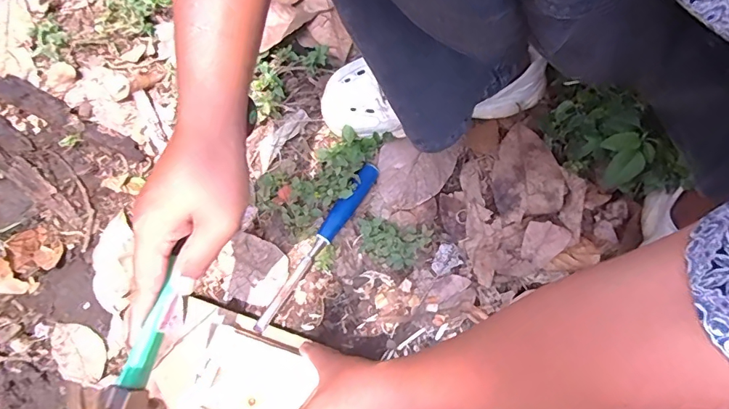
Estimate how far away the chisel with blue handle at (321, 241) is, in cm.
52.6
